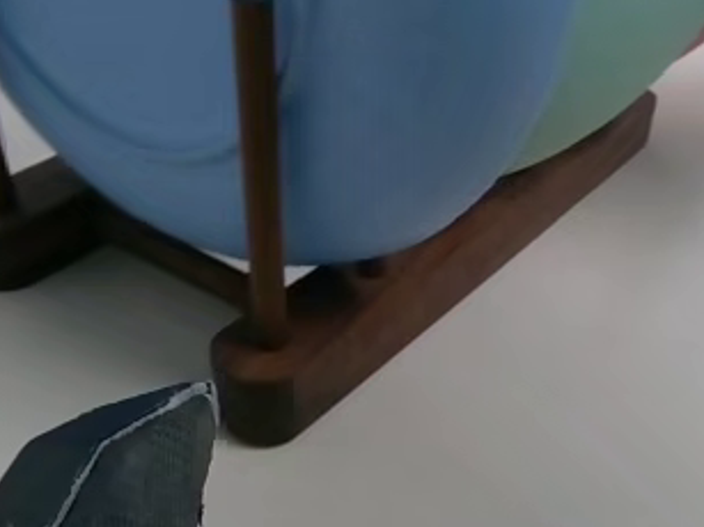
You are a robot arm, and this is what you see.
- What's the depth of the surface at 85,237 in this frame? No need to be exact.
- Somewhere near 27 cm.
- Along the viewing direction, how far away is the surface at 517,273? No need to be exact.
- 26 cm from the camera.
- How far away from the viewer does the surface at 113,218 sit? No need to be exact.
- Roughly 26 cm from the viewpoint.
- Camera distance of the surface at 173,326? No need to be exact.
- It's about 24 cm away.
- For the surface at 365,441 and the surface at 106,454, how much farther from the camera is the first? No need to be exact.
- Approximately 13 cm.
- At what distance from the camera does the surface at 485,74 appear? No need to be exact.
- Approximately 16 cm.
